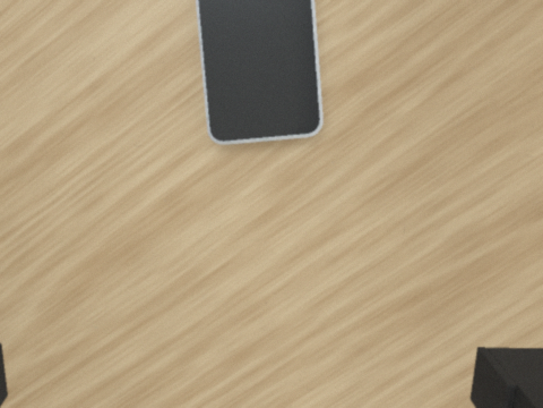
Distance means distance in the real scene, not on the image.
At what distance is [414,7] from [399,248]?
148 mm

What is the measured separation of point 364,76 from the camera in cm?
34.3

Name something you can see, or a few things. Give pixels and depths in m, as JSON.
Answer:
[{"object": "phone", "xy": [259, 69], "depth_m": 0.340}]

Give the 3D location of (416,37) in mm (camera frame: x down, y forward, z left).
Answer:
(-101, 338, -88)

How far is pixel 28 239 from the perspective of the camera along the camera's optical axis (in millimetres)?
372

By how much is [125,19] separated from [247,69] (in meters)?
0.089

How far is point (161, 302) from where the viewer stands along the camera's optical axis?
0.368 metres

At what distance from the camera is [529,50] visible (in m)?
0.334

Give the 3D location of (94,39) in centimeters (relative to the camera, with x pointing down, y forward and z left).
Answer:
(-10.8, 35.5, 11.6)

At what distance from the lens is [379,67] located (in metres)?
0.342

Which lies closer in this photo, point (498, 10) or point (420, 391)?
point (498, 10)

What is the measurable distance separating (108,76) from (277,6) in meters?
0.119

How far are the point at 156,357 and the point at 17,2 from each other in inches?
10.07

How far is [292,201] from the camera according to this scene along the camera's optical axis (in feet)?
1.162

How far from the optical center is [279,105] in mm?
341

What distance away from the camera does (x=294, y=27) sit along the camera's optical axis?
0.336 metres
